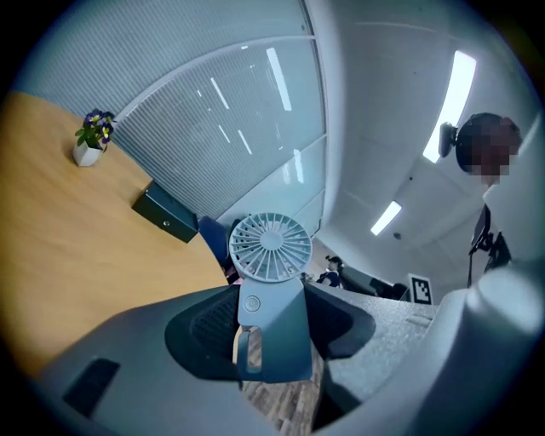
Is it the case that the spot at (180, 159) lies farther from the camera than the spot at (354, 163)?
no
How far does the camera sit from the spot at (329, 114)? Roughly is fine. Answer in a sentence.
The distance from the camera to the spot at (329, 114) is 125 centimetres.
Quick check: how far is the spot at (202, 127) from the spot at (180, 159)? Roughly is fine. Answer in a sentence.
The estimated distance from the spot at (180, 159) to the spot at (202, 127) is 27 centimetres.
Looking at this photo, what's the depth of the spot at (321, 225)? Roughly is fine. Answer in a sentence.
The z-distance from the camera to the spot at (321, 225) is 378 centimetres.
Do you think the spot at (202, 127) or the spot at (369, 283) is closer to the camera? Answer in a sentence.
Of the spot at (202, 127) and the spot at (369, 283), nearest the camera position is the spot at (369, 283).
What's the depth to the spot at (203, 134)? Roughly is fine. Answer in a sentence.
The picture puts the spot at (203, 134) at a depth of 73 centimetres.
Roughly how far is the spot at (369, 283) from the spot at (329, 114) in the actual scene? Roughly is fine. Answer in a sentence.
The distance from the spot at (369, 283) to the spot at (329, 114) is 185 centimetres.
